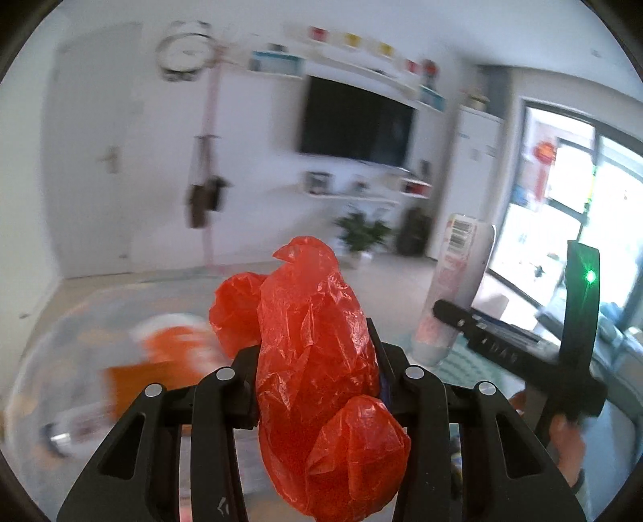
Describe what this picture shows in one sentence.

A black gripper holds a crumpled red plastic bag above a cluttered round table in a bright white living room, with a television on the far wall and a glass door on the right.

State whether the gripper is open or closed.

The gripper is closed on the red plastic bag.

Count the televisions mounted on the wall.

Just one.

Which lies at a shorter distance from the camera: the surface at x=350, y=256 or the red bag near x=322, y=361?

The red bag near x=322, y=361

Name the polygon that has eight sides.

A polygon with eight sides is called an octagon.

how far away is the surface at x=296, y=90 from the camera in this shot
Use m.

1.47 m

